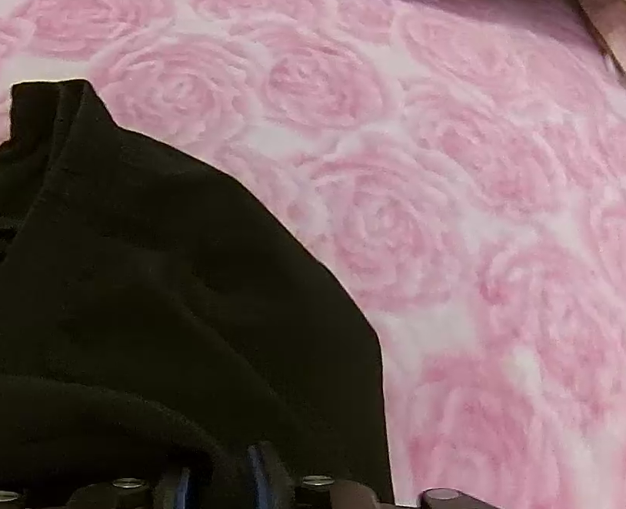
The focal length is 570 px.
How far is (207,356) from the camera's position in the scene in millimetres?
197

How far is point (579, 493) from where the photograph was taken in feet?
0.827

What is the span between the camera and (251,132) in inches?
14.49

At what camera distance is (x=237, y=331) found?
21.8 cm

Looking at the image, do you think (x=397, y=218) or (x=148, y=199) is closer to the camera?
(x=148, y=199)

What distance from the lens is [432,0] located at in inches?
21.53

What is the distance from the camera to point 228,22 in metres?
0.448

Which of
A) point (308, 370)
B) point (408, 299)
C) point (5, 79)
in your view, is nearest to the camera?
point (308, 370)

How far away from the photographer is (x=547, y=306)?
326 mm

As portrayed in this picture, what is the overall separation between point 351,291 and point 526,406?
111 mm

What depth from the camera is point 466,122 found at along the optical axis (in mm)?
422

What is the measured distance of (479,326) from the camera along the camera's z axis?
30.5 cm

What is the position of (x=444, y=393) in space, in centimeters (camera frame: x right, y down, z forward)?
(6.6, 6.7, 27.4)

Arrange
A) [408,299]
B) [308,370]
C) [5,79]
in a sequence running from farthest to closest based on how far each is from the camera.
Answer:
[5,79] > [408,299] > [308,370]

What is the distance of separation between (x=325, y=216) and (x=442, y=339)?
0.096 metres

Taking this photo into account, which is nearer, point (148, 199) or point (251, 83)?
point (148, 199)

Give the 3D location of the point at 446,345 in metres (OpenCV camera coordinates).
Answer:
(0.070, 0.046, 0.293)

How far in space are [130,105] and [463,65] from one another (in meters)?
0.285

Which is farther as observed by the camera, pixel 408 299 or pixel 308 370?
pixel 408 299

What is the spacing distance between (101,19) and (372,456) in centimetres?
40.1

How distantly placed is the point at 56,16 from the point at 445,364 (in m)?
0.405

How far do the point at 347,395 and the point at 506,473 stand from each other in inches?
3.96

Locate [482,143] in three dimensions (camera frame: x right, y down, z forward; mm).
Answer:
(127, -83, 411)
